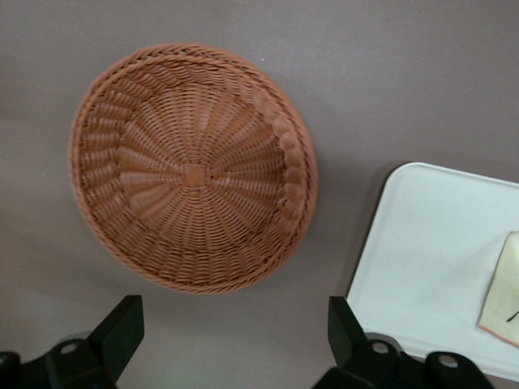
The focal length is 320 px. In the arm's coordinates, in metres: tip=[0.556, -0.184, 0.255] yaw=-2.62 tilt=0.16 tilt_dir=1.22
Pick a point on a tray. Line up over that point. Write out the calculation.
Tray: pixel (429, 258)
Where the gripper would land: (274, 189)
Gap right in the picture ≈ 0.201 m
Gap up in the picture ≈ -0.095 m
Picture right, in the arm's axes = (cos(yaw), sin(yaw)) = (cos(-2.62), sin(-2.62)) = (-0.867, -0.498)
Picture up, in the arm's axes = (-sin(yaw), cos(yaw)) = (0.498, -0.867)
Move = gap right × picture right + gap up × picture up = 0.201 × (-0.867, -0.498) + (-0.095) × (0.498, -0.867) = (-0.222, -0.018) m
Goal = tip + move = (0.556, -0.184) + (-0.222, -0.018) = (0.334, -0.202) m
Length of the move = √((-0.222)² + (-0.018)²) = 0.223 m
Already lined up (within 0.02 m)? 0.223 ≥ 0.02, so no
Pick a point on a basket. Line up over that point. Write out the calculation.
Basket: pixel (193, 167)
Where the gripper would land: (274, 189)
Gap right in the picture ≈ -0.102 m
Gap up in the picture ≈ 0.027 m
Picture right, in the arm's axes = (cos(yaw), sin(yaw)) = (cos(-2.62), sin(-2.62)) = (-0.867, -0.498)
Picture up, in the arm's axes = (-sin(yaw), cos(yaw)) = (0.498, -0.867)
Move = gap right × picture right + gap up × picture up = -0.102 × (-0.867, -0.498) + 0.027 × (0.498, -0.867) = (0.102, 0.027) m
Goal = tip + move = (0.556, -0.184) + (0.102, 0.027) = (0.658, -0.157) m
Length of the move = √(0.102² + 0.027²) = 0.106 m
Already lined up (within 0.02 m)? 0.106 ≥ 0.02, so no
